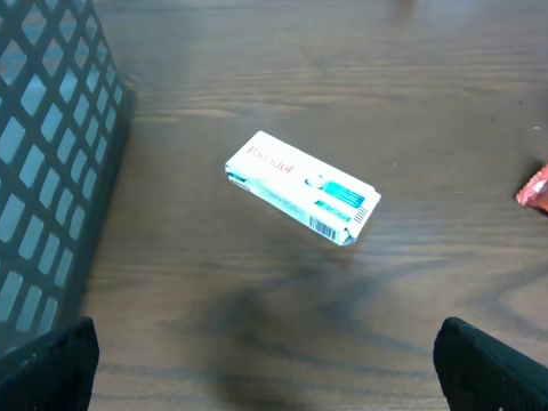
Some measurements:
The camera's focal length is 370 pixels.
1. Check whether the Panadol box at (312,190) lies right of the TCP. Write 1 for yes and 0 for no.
1
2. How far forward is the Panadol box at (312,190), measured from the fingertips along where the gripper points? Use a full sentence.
The fingertips would come level with the Panadol box at (312,190) after a forward move of 210 mm.
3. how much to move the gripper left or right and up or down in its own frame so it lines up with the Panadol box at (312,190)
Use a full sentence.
The alignment correction needed for the Panadol box at (312,190) in the end effector's frame is 37 mm to the right and 51 mm down.
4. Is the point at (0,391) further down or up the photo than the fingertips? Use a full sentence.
In the photo, the point at (0,391) appears further down.
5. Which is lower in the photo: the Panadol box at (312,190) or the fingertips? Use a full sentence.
The fingertips are lower in the photo.
